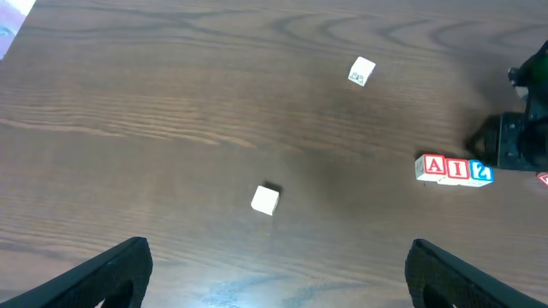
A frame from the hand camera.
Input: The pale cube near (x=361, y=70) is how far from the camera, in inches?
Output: 18 inches
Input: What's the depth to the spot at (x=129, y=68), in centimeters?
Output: 51 centimeters
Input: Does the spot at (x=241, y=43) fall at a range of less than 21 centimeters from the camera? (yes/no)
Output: no
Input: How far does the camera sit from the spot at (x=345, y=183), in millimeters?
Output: 417 millimeters
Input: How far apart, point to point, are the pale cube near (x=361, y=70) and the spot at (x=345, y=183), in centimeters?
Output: 19 centimeters
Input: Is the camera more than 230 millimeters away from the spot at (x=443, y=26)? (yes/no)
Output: yes
